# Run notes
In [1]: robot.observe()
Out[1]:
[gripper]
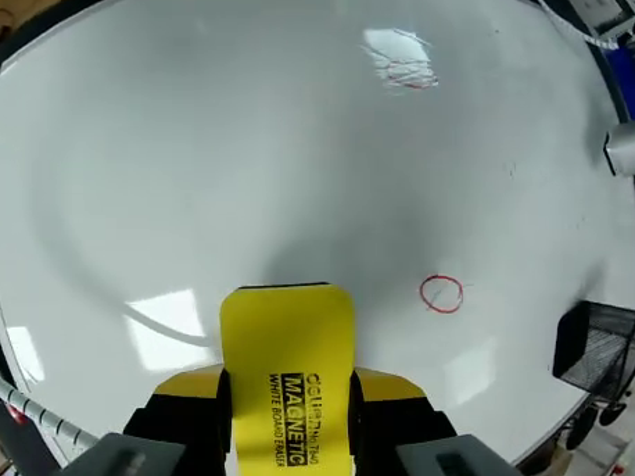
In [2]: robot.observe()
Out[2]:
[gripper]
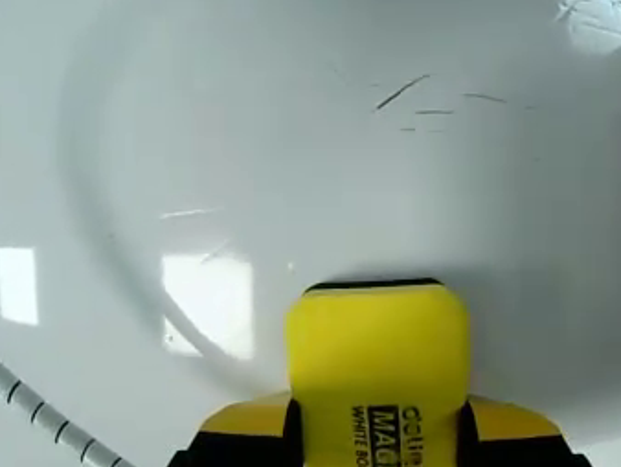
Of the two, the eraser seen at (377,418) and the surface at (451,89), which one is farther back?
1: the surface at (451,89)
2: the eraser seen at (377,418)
1
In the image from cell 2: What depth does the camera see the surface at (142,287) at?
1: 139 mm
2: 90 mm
1
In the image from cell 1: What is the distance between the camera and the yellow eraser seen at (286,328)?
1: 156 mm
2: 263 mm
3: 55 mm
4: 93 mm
4
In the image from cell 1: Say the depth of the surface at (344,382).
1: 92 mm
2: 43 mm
1
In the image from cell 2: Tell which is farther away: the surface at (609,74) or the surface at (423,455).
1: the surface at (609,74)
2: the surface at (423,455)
1
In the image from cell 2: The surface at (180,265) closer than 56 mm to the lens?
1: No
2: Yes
1
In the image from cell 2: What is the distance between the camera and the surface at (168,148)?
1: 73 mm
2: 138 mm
2
